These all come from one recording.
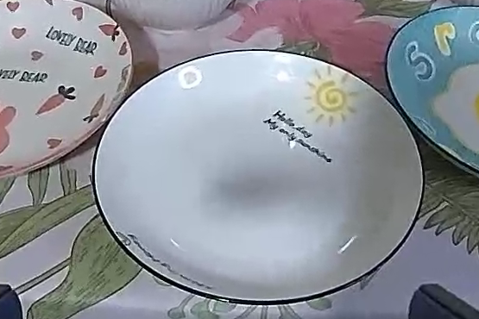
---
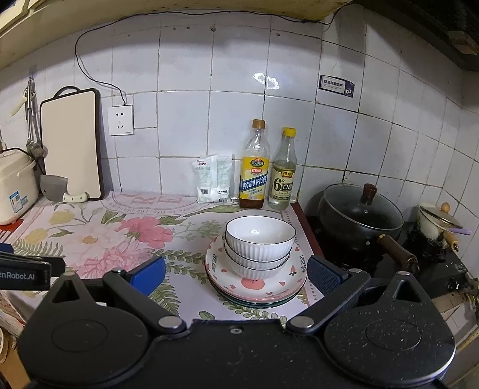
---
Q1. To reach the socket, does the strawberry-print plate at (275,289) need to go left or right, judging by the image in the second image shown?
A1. left

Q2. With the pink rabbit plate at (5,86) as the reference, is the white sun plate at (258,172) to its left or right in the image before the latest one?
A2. right

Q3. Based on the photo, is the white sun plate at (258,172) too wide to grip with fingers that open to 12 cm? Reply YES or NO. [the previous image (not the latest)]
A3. YES.

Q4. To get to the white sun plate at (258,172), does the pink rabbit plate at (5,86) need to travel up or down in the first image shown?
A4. down

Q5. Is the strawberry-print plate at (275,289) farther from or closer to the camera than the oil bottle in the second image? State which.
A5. closer

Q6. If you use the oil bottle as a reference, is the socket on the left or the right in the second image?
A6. left

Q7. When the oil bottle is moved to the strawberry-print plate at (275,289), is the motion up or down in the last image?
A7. down

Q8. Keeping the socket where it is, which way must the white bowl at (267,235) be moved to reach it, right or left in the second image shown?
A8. left

